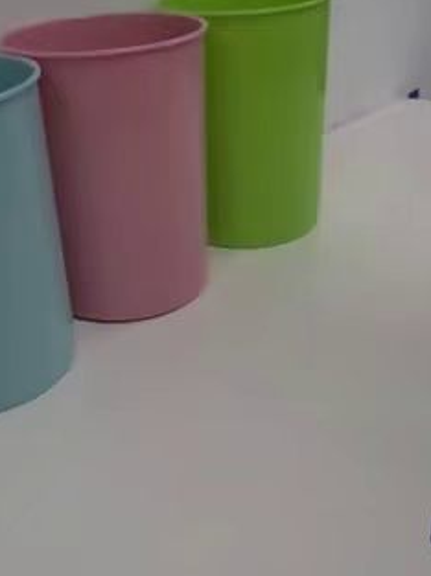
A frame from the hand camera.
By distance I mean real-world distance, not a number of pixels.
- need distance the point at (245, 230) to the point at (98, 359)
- ~0.218 m
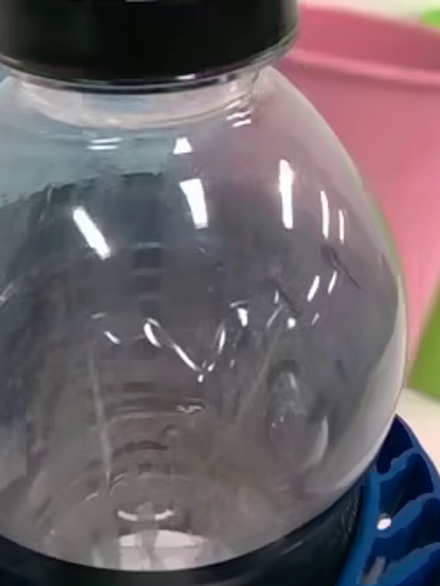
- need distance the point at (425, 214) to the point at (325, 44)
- ~0.142 m
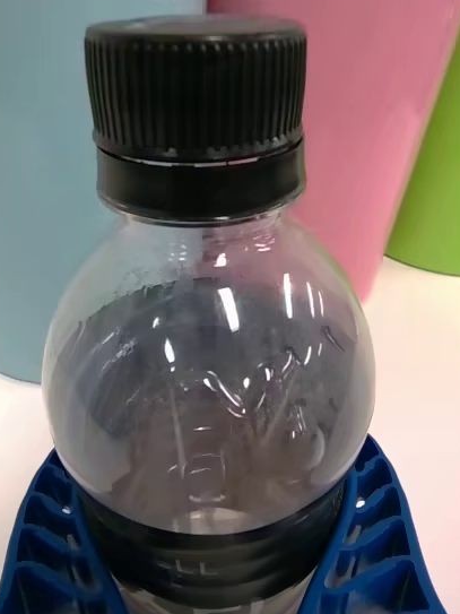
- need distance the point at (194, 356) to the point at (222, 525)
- ~0.034 m
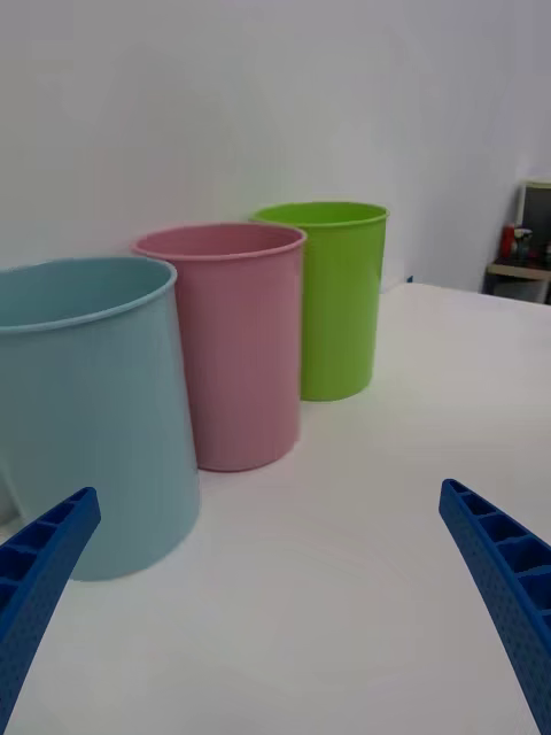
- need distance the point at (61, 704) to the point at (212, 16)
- ~0.589 m
